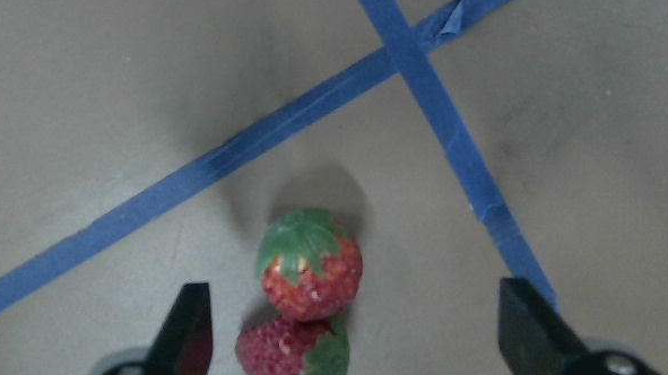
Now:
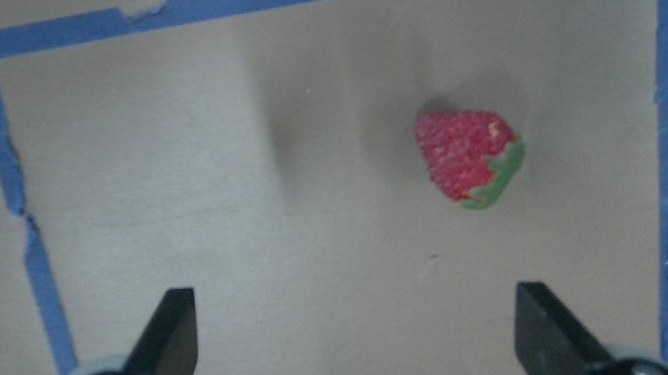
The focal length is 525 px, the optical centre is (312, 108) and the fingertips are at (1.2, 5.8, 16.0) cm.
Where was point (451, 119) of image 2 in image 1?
[251, 342]
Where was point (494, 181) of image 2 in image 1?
out of view
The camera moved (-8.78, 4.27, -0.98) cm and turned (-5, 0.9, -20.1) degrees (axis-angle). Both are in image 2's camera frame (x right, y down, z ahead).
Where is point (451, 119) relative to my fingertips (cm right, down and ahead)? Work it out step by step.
Same point in image 1: (251, 342)
Lens distortion: small
Corrected for the turn = (251, 342) rotated by (5, -0.9, 20.1) degrees = (178, 255)
Disparity in x = 178 - 451 = -273 px
Pixels from centre = 178 - 312 = -134 px
Depth = (focal length * move right - pixels from centre * move ahead) / disparity = (525 * (-8.78) - (-134) * (-0.98)) / (-273) = (-4609.5 - 131.32) / (-273) = -4740.82 / (-273) = 17.4 cm
Right of the camera = (x - centre x) * depth / focal length = (451 - 312) * 17.4 / 525 = 4.6 cm
Down from the camera = (y - centre y) * depth / focal length = (119 - 108) * 17.4 / 525 = 0.4 cm
From the fingertips = (right, down, depth) - fingertips = (4.6, 0.4, 17.4) - (1.2, 5.8, 16.0) = (3.4, -5.4, 1.4) cm
Between the fingers? no
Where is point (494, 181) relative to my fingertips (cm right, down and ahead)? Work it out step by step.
Same point in image 1: out of view, so can't triangulate
Depth by eye: about 16.5 cm
Right of the camera = (x - centre x) * depth / focal length = (494 - 312) * 16.5 / 525 = 5.7 cm
Down from the camera = (y - centre y) * depth / focal length = (181 - 108) * 16.5 / 525 = 2.3 cm
From the fingertips = (right, down, depth) - fingertips = (5.7, 2.3, 16.5) - (1.2, 5.8, 16.0) = (4.5, -3.5, 0.5) cm
Between the fingers? no
